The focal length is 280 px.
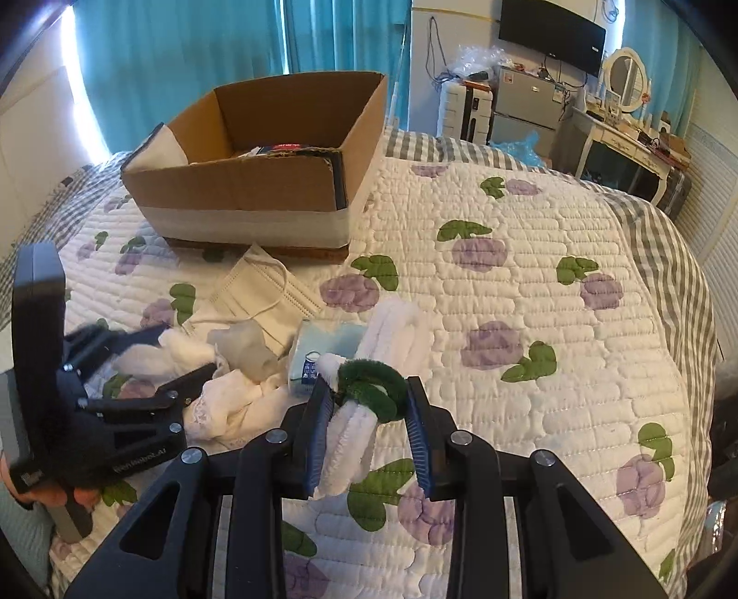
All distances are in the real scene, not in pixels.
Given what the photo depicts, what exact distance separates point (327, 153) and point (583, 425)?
22.8 centimetres

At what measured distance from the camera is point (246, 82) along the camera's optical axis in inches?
9.30

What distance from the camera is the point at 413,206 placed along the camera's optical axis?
0.279 meters

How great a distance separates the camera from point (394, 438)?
15.8 centimetres

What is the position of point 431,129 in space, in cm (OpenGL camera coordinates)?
(45.5, 128.2, -169.0)

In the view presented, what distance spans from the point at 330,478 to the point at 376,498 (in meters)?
0.063

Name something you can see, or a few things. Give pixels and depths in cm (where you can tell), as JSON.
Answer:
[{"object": "small tissue pack", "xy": [323, 350]}, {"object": "green fuzzy band", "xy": [369, 383]}, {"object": "cardboard box", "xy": [258, 184], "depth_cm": 16.9}, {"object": "lacy white cloth", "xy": [231, 396], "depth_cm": 14.4}, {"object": "quilted bedspread", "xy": [531, 277], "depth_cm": 20.7}, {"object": "face mask", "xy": [263, 290], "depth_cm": 21.2}]

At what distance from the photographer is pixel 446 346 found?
19.4 cm

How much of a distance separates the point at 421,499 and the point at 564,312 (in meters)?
0.169

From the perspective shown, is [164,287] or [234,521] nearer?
[234,521]

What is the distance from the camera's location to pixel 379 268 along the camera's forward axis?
24.0cm

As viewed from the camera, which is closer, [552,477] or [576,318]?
[552,477]

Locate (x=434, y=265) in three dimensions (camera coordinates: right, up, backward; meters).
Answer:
(0.056, 0.037, -0.232)

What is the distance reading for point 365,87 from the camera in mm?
240

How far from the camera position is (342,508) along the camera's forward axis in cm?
13.3

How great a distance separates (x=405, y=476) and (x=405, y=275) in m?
0.153

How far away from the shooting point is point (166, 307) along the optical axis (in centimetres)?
21.5
